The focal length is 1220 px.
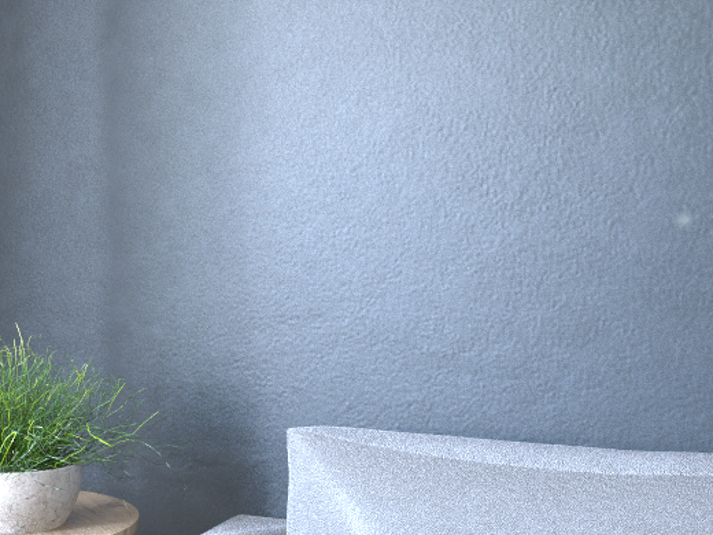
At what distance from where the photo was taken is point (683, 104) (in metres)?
2.00

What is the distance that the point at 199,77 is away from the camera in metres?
2.34

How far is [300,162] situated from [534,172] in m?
0.43

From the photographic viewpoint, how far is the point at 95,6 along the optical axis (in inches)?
95.5

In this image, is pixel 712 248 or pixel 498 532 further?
pixel 712 248

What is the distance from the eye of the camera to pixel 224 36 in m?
2.32

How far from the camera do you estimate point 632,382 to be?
2037mm

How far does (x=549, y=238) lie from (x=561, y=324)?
0.15 meters

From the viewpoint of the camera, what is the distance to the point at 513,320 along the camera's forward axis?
211 centimetres

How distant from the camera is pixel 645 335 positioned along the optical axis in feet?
6.66

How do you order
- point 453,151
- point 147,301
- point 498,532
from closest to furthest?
point 498,532 < point 453,151 < point 147,301

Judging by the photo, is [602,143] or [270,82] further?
[270,82]

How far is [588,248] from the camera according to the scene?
2.06m

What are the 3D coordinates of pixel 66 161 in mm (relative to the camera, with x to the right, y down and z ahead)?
(-595, -219, 2458)

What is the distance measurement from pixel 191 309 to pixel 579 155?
789mm

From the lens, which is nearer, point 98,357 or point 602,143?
point 602,143

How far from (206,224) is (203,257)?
6cm

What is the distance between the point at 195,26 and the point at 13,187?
0.54 meters

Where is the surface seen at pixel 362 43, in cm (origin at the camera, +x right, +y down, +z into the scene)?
(1, -40, 221)

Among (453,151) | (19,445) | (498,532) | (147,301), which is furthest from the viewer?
(147,301)

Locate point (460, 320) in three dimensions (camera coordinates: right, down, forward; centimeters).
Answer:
(18, 9, 214)

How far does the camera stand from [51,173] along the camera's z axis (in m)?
2.47

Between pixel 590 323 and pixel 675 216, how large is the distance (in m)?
0.22
